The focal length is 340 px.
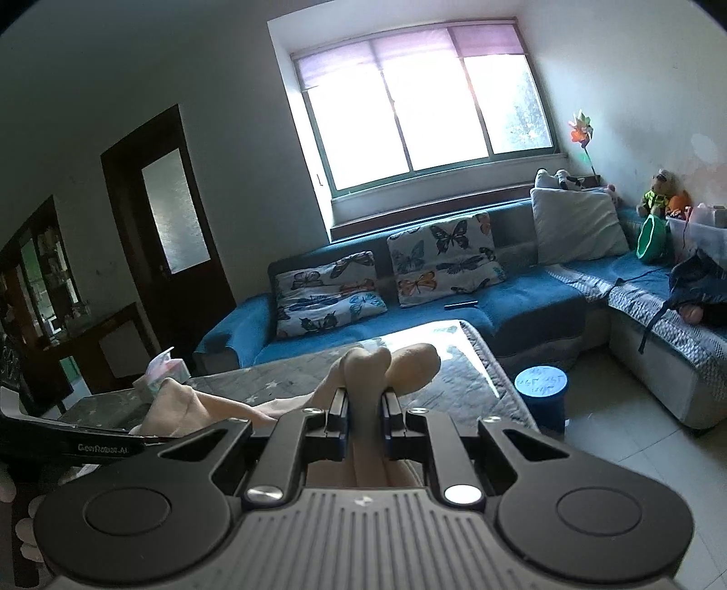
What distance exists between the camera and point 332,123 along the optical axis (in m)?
2.491

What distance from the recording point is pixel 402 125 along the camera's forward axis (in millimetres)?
2471

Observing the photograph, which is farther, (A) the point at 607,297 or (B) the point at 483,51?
(B) the point at 483,51

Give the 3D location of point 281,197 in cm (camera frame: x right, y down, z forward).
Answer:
(-52.5, -74.8, 203.5)

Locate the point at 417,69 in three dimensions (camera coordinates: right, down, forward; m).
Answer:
(0.451, -2.054, 2.267)

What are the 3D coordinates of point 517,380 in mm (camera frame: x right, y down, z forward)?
(549, 235, 1102)

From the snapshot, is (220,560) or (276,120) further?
(276,120)

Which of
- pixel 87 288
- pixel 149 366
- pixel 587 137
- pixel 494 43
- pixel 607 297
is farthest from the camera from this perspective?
pixel 87 288

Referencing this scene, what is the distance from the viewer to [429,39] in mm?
2134

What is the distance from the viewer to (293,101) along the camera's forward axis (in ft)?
6.495

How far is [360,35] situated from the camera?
2141 millimetres

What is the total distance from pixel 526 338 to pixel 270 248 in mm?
1633

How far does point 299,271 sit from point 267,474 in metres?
1.966

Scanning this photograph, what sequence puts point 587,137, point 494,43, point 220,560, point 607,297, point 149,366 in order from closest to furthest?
point 220,560
point 149,366
point 607,297
point 587,137
point 494,43

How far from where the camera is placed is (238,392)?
23.98 inches

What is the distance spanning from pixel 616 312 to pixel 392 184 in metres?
1.883

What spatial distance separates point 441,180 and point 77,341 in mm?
3353

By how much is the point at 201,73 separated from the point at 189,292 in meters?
1.730

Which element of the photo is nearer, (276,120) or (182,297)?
(276,120)

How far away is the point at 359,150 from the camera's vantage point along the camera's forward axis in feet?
8.430

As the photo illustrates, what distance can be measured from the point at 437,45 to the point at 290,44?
4.078 ft

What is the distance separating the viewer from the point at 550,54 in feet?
5.806

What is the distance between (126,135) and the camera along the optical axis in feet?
6.163
